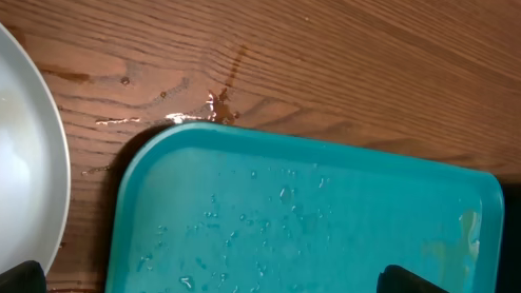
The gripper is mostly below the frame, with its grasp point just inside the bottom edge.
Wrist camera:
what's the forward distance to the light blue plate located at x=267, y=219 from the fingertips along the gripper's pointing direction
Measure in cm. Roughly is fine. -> 13 cm
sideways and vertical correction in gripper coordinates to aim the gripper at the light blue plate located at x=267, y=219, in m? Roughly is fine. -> 0.04 m right, 0.07 m down
